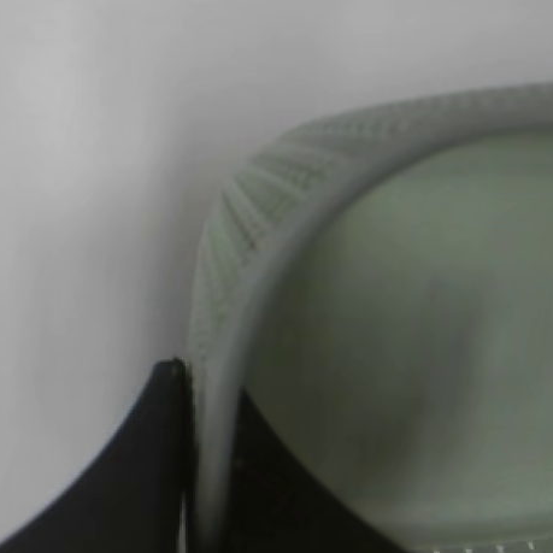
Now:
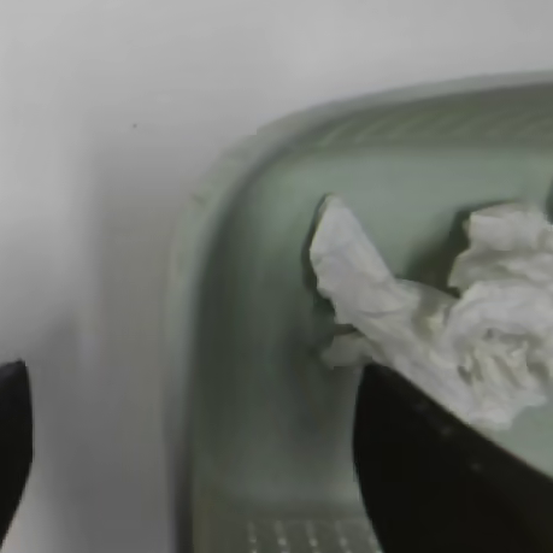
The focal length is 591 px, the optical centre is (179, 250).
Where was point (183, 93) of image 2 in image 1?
out of view
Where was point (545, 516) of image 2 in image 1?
on the gripper
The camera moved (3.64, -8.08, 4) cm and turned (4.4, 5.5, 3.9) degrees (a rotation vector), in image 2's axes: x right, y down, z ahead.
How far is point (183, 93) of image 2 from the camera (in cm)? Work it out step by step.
In image 1: out of view, so can't triangulate
Depth ~ 14.1 cm
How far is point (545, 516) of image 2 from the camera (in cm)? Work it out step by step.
In image 1: it moves with the camera, so can't triangulate
Depth ~ 6.9 cm
